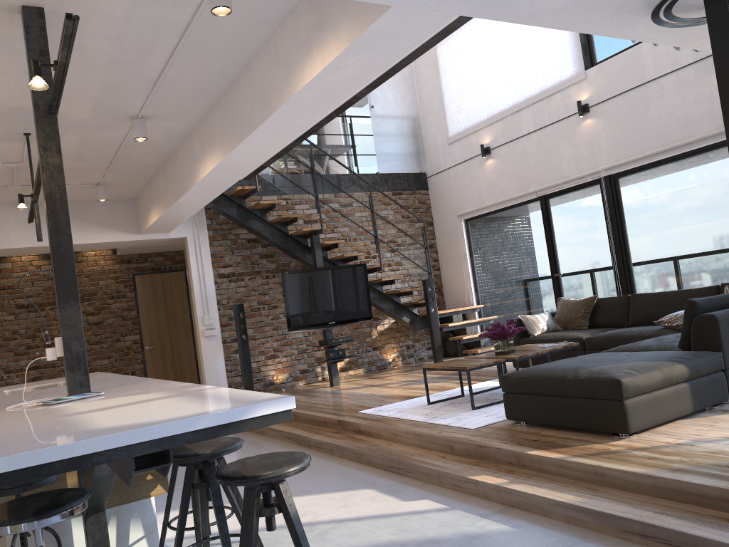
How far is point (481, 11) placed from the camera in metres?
2.55

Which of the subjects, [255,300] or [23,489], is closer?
[23,489]

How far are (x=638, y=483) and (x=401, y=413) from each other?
260 centimetres

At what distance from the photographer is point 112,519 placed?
330 cm

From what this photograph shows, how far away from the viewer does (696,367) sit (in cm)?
385

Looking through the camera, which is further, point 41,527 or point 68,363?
point 68,363

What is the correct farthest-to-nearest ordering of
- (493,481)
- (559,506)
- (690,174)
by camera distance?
(690,174) > (493,481) > (559,506)

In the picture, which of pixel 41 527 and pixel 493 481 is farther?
pixel 493 481

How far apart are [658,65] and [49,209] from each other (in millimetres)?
6043

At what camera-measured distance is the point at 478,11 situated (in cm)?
255

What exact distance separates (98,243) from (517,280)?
546 cm

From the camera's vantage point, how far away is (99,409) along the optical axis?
2267 mm

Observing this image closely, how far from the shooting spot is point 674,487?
2771 mm

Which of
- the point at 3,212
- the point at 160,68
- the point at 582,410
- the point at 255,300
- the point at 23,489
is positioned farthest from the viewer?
the point at 255,300

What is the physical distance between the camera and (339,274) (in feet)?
26.5

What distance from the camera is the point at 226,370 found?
8192 mm

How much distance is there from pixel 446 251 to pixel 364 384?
305 cm

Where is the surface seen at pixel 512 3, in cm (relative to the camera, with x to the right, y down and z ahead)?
(59, -111, 251)

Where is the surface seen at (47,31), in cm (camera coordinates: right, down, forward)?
(-173, -137, 344)

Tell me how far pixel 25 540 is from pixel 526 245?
23.1 feet

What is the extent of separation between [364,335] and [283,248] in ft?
6.27

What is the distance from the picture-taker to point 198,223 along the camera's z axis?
819 cm

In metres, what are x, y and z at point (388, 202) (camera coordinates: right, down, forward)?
(0.37, -1.24, 9.72)
